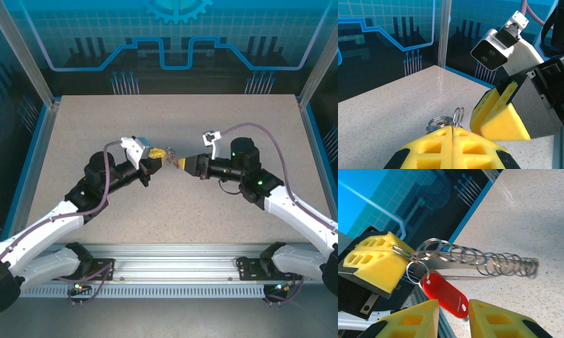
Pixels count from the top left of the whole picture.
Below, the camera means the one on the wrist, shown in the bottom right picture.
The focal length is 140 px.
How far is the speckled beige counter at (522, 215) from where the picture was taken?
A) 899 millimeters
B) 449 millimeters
B
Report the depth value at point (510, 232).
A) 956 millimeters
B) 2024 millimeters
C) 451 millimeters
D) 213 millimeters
C
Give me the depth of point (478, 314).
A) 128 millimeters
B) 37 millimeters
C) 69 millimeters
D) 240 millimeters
C
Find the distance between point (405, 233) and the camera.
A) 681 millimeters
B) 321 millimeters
A
